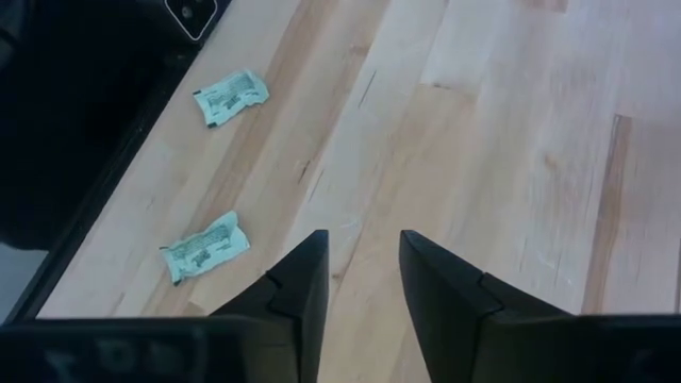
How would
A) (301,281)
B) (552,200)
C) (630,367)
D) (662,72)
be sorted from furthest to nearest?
(662,72) > (552,200) > (301,281) > (630,367)

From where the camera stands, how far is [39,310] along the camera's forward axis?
0.761ft

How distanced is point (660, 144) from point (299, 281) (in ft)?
0.862

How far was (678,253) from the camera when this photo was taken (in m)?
0.195

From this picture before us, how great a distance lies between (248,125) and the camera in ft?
0.860

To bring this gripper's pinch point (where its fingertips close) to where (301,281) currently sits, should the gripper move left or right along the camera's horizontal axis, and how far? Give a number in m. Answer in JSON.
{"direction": "left", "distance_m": 0.018}

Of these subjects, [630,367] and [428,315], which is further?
[428,315]

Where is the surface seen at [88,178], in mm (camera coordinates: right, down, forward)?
(-196, -9, 270)

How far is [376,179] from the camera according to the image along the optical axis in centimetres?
23.4

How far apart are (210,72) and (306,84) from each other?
84 mm

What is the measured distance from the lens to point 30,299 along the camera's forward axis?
23.5 cm

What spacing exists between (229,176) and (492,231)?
0.592ft

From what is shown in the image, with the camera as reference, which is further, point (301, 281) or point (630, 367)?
point (301, 281)

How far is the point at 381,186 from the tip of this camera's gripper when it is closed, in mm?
126

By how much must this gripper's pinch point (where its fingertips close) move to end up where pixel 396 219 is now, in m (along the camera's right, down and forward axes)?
(0.027, 0.001, 0.113)

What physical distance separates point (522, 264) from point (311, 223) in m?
0.131

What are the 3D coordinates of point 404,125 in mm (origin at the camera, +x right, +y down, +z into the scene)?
(47, -46, 246)

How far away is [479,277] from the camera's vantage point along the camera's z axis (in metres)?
0.074

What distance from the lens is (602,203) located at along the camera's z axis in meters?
0.210

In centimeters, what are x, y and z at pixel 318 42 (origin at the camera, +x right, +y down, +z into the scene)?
(-1.6, -12.1, 28.2)

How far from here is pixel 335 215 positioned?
229 mm

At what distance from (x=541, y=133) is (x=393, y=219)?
0.380 feet

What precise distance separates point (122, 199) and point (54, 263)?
62 millimetres

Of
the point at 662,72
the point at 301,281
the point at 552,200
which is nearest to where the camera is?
the point at 301,281

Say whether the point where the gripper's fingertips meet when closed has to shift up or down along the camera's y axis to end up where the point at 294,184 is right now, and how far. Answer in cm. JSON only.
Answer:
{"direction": "up", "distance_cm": 2.2}

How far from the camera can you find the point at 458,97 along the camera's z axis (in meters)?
0.248

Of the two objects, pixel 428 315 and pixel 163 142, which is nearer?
pixel 428 315
